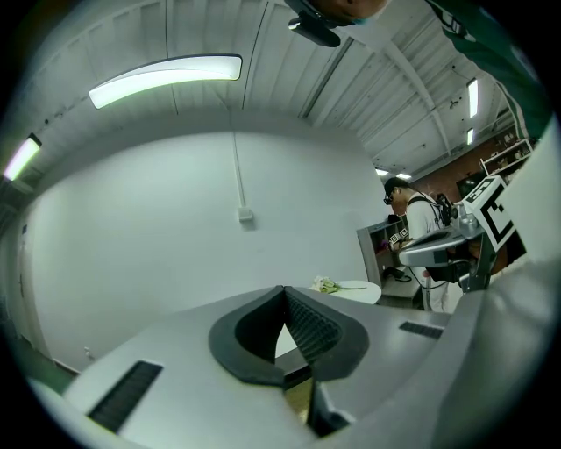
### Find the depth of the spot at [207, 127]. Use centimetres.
101.1 cm.

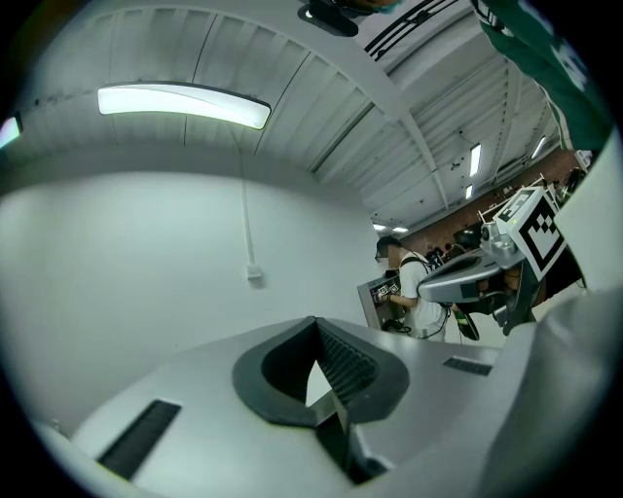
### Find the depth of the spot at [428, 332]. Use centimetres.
97.0 cm.

